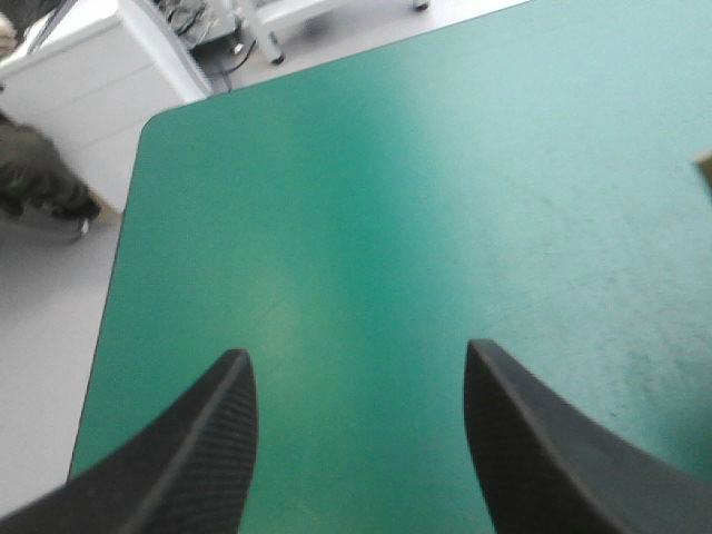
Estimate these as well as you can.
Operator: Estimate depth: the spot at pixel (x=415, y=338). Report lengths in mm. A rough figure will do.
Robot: about 433 mm
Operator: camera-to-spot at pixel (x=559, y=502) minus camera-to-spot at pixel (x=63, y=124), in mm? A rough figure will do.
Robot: about -1413 mm
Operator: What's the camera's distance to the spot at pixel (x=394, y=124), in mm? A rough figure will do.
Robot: about 575 mm
